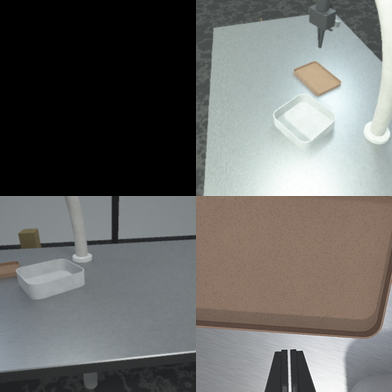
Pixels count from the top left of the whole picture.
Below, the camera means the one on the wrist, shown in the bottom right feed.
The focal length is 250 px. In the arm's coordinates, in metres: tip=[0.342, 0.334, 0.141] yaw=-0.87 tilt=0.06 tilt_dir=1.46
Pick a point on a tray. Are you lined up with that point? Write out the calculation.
Tray: at (285, 262)
Spot straight below the gripper: (292, 262)
Offset right in the picture ≈ -0.006 m
Offset up in the picture ≈ 0.000 m
Picture right, in the arm's axes = (cos(yaw), sin(yaw)) = (cos(-0.87), sin(-0.87)) = (0.645, -0.764)
Picture up, in the arm's axes = (-sin(yaw), cos(yaw)) = (0.764, 0.645)
Move = offset right · picture right + offset up · picture up = -0.006 · (0.645, -0.764) + 0.000 · (0.764, 0.645) = (-0.004, 0.005) m
Target = tip + move = (0.342, 0.334) + (-0.004, 0.005) = (0.338, 0.339) m
Length of the move = √((-0.004)² + 0.005²) = 0.006 m
Lined up (within 0.02 m)? 0.006 < 0.02, so yes
